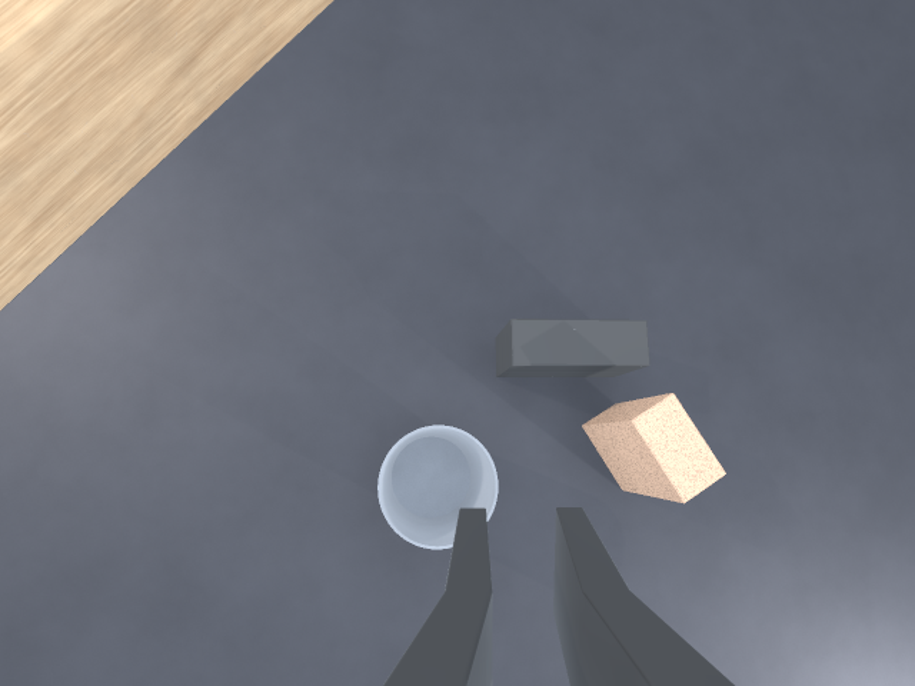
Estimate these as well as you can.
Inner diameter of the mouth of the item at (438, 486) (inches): 2.3
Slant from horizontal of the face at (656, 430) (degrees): 0
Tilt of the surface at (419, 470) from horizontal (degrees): 0
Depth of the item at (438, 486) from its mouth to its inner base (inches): 3.4
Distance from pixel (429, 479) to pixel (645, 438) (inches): 5.6
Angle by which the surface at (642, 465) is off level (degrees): 90
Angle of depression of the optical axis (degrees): 78
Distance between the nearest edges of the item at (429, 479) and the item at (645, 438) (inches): 3.2
